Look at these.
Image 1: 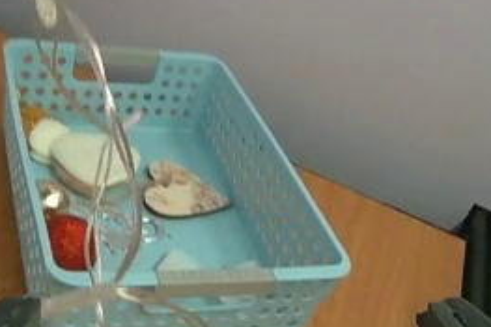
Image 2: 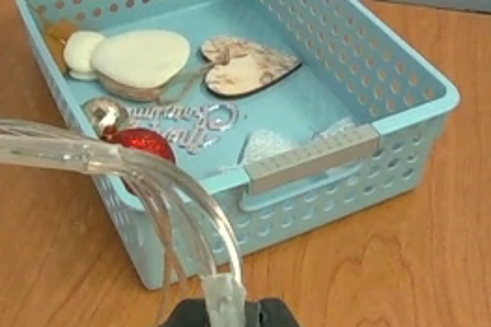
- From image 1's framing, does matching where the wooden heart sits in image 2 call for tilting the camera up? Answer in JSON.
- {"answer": "no"}
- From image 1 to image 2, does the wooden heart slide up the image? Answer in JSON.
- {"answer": "yes"}
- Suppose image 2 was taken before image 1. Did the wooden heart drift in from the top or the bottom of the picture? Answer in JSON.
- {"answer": "the top"}
